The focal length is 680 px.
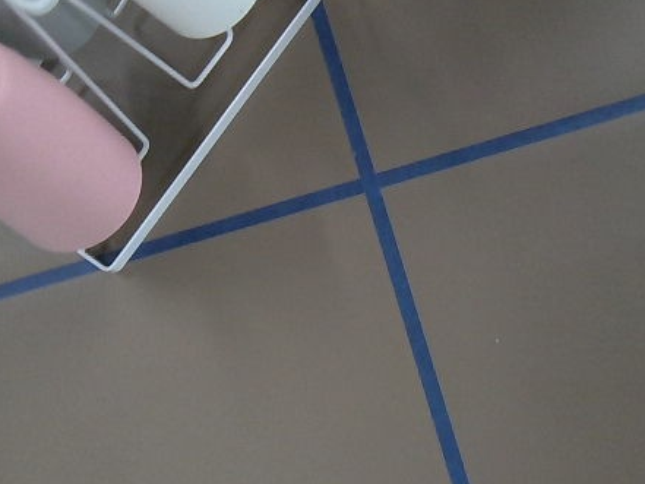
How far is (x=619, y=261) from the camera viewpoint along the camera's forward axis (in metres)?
0.40

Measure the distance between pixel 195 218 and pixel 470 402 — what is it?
203 millimetres

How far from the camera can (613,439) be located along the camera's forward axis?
39.0 cm

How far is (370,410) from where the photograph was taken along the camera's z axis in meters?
0.40

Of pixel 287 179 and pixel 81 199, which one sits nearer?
pixel 81 199

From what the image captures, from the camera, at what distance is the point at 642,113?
1.357 ft

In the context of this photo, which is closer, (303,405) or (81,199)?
(81,199)

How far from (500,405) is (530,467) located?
0.04 m

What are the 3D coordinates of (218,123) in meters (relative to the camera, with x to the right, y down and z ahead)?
(-0.064, -0.073, 0.424)

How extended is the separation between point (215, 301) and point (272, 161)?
0.311 ft

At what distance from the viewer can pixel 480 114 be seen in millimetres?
422

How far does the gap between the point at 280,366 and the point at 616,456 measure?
203mm

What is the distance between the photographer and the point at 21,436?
1.377ft

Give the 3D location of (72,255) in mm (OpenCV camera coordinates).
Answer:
(-159, 8, 432)

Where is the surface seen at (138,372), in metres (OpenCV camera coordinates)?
(-0.115, 0.081, 0.419)

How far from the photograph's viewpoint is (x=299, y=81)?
0.43 m

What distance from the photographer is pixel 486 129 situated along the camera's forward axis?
420 mm

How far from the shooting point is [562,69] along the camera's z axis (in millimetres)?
421

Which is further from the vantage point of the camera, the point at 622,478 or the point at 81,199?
the point at 622,478

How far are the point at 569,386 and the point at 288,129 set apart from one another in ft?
0.76
